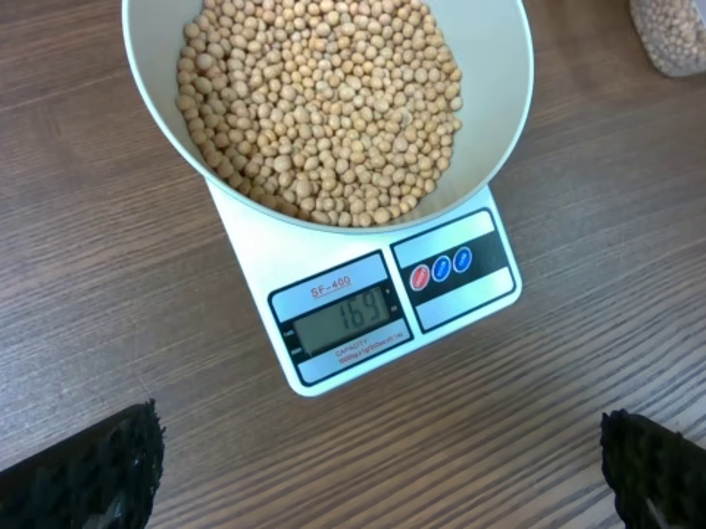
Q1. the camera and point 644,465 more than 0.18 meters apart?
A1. nope

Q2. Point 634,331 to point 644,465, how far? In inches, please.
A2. ~10.8 inches

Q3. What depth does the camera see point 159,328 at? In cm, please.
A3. ~26.4 centimeters

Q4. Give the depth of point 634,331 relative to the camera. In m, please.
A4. ~0.315 meters

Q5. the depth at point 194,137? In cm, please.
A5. ~21.3 centimeters

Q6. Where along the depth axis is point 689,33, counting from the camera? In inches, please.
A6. ~11.8 inches

